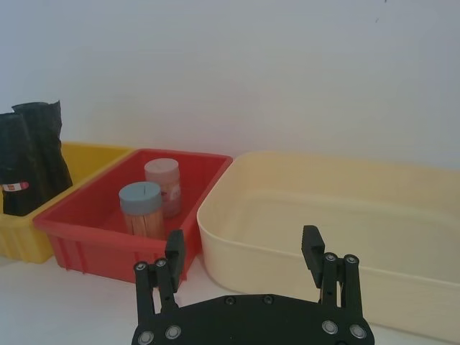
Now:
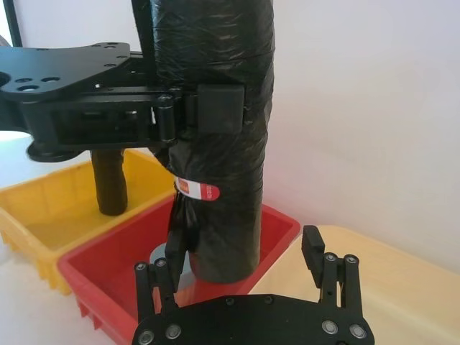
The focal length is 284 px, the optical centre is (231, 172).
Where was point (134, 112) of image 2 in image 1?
moved
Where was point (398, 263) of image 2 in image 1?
[309, 164]
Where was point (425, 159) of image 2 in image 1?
[306, 83]
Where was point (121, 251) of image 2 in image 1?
[86, 213]
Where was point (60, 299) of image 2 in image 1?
[38, 267]
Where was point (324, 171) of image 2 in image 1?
[240, 114]
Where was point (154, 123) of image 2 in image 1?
moved
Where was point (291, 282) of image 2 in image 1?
[237, 201]
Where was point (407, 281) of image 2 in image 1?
[317, 175]
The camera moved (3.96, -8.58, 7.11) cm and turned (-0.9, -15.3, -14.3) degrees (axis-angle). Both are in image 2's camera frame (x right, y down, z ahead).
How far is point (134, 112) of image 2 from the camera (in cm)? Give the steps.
Same point in image 1: it moved, so can't triangulate
Depth ~ 10.7 cm
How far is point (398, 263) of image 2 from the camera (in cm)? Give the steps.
Same point in image 1: (309, 164)
Lens distortion: small
With the camera's turn undone = (309, 164) rotated by (0.9, 15.3, 14.3) degrees = (399, 190)
Parallax in y = 190 - 263 = -73 px
Pixels from centre = 190 - 172 = 18 px
Depth = (focal length * move down - pixels from centre * move ahead) / parallax = (284 * (-8.58) - 18 * 7.11) / (-73) = (-2436.72 - 127.98) / (-73) = -2564.7 / (-73) = 35.1 cm
